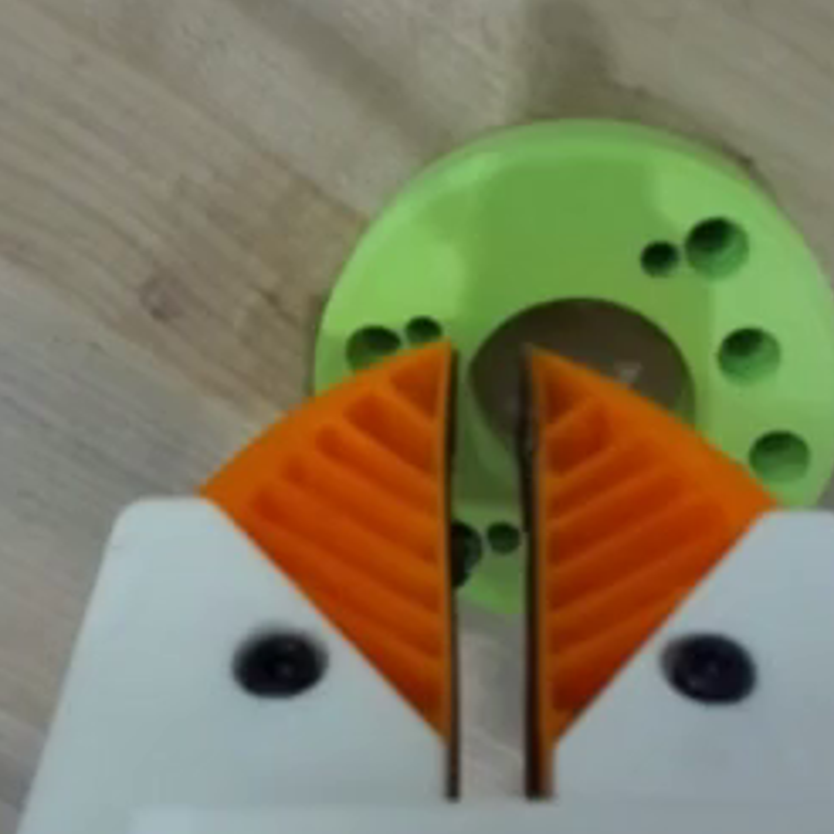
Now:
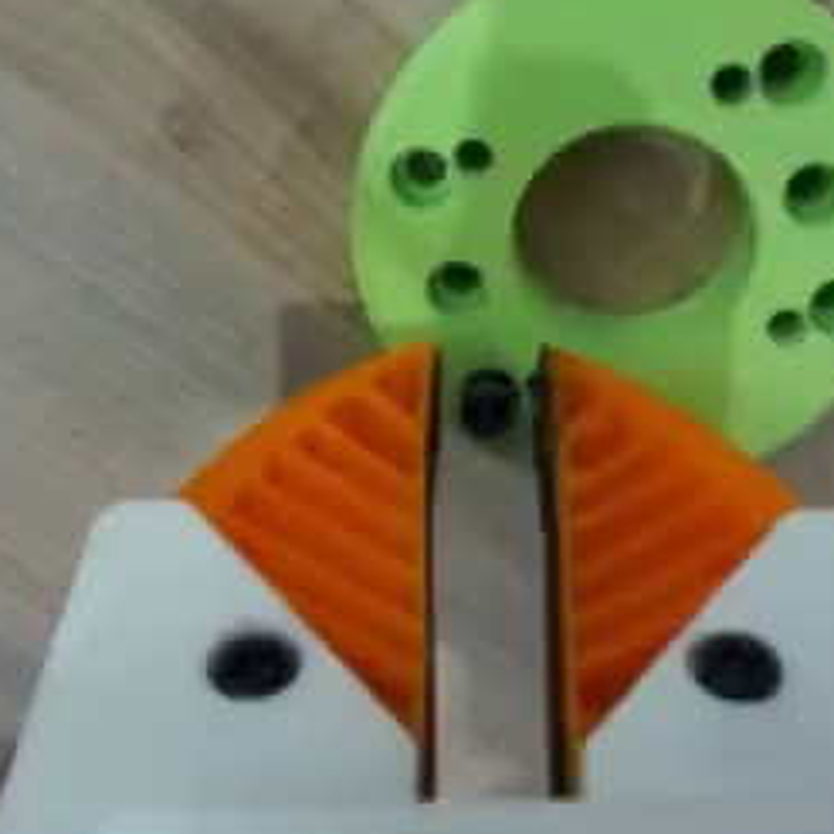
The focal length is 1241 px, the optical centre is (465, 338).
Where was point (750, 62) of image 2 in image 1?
[677, 238]
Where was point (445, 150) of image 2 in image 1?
[398, 327]
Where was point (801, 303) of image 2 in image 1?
[743, 453]
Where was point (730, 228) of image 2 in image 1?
[670, 389]
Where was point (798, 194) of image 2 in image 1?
[730, 356]
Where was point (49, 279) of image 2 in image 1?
[42, 438]
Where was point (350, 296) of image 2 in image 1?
hidden
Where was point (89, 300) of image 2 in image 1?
[80, 455]
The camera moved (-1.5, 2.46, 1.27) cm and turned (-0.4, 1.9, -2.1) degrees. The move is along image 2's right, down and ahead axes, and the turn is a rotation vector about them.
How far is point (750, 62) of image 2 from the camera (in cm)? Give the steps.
Same point in image 1: (677, 238)
Lens distortion: small
Corrected for the turn = (677, 238) rotated by (0.4, -1.9, 2.1) degrees = (639, 237)
Shift in y = 237 − 62 = 175 px
Pixels from centre = 237 − 338 = -101 px
Depth = (focal length × move down − pixels from centre × move ahead) ÷ shift = (1241 × 2.46 − (-101) × 1.27) ÷ 175 = (3052.86 − (-128.27)) ÷ 175 = 3181.13 ÷ 175 = 18.2 cm
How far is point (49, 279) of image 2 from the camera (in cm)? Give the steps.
Same point in image 1: (42, 438)
Lens distortion: small
Corrected for the turn = (42, 438) rotated by (0.4, -1.9, 2.1) degrees = (-8, 414)
Shift in y = 414 − 279 = 135 px
Pixels from centre = 414 − 338 = 76 px
Depth = (focal length × move down − pixels from centre × move ahead) ÷ shift = (1241 × 2.46 − 76 × 1.27) ÷ 135 = (3052.86 − 96.52) ÷ 135 = 2956.34 ÷ 135 = 21.9 cm
